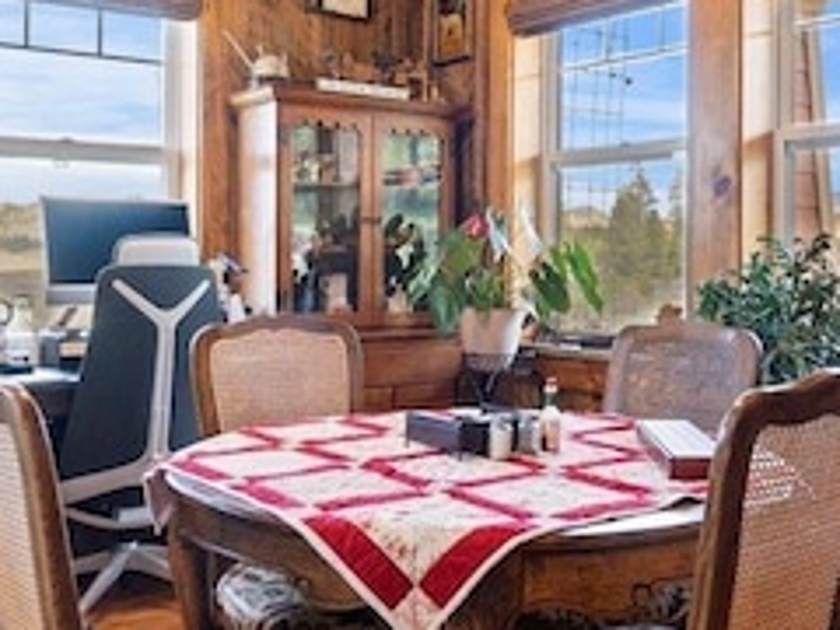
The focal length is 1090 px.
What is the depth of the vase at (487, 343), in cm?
389.6
